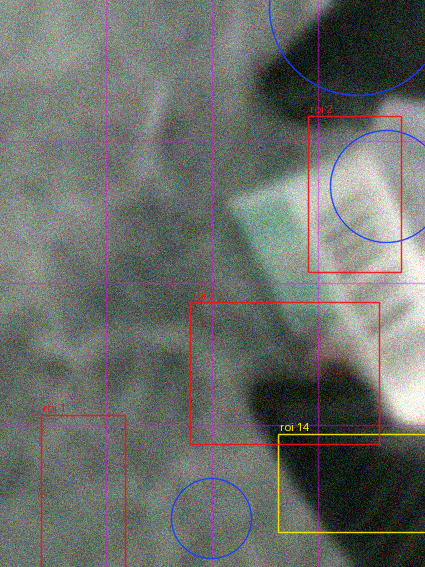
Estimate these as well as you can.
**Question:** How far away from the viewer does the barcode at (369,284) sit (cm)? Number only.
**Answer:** 11.4

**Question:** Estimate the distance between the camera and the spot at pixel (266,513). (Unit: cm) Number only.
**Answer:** 12.2

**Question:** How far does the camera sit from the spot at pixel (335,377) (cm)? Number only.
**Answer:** 12.2

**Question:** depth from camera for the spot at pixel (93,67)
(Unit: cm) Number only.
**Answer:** 11.1

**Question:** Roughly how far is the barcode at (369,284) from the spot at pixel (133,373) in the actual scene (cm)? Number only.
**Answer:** 3.6

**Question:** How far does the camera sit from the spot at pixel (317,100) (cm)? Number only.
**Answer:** 11.2

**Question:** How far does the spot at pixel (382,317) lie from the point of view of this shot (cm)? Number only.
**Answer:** 11.5

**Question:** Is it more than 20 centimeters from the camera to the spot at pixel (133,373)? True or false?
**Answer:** false

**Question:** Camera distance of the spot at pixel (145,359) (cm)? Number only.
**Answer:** 11.5

